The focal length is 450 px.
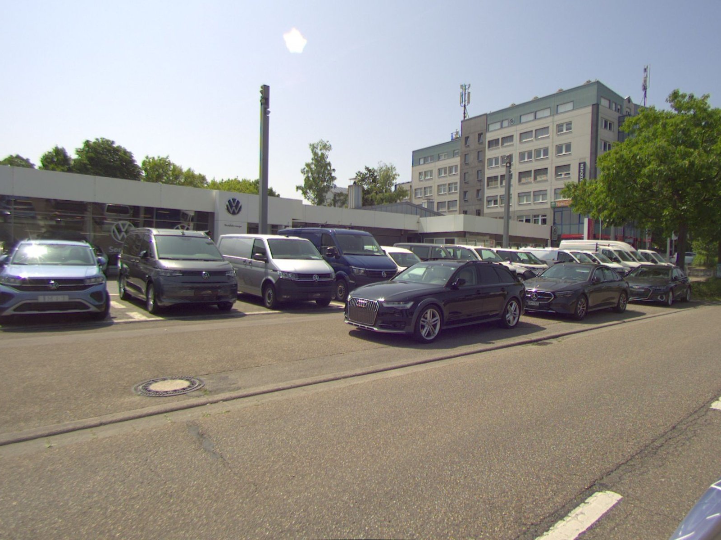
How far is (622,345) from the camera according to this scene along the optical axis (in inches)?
329

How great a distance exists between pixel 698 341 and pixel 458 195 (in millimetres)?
70521

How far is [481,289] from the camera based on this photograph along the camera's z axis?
928cm

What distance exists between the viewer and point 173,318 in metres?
9.62

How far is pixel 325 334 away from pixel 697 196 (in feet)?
78.4

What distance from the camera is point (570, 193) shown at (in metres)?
25.4

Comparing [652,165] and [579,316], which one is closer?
[579,316]

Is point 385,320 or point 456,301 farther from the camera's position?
point 456,301

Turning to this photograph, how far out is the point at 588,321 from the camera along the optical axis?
11.5m

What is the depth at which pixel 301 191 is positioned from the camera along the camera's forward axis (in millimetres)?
73259

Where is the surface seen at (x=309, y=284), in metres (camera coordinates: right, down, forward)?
(-1.33, 0.37, 11.61)

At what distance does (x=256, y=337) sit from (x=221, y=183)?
70.9 metres

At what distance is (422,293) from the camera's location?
8.14 meters

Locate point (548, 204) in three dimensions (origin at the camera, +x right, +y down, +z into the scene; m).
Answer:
(26.73, -8.99, 63.30)

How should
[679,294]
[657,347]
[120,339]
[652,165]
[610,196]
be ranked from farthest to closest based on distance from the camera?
[610,196], [652,165], [679,294], [657,347], [120,339]

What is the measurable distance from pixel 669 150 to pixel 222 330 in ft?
62.5

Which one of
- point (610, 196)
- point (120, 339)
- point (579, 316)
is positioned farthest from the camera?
point (610, 196)

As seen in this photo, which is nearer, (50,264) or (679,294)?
(50,264)

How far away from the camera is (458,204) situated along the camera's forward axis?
77.2m

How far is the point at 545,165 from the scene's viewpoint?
209 ft

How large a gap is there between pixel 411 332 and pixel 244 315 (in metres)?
4.42

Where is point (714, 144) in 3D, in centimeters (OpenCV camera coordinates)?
(1534, -525, 1910)

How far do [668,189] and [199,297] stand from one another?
21.4 m
